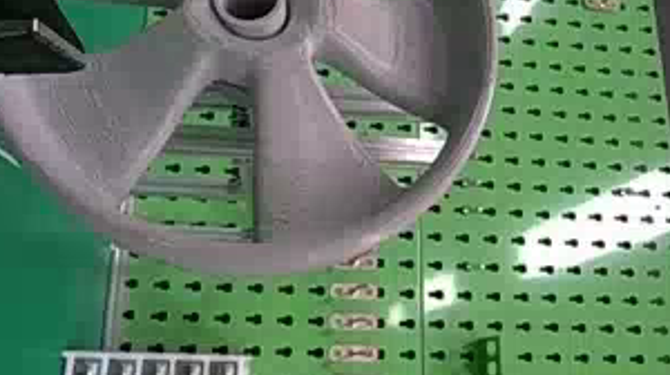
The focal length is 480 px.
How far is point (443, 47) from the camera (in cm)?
30.1
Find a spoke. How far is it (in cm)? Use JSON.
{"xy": [88, 121], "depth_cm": 25.9}
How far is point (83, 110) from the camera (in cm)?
25.9
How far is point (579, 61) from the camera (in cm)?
93.5
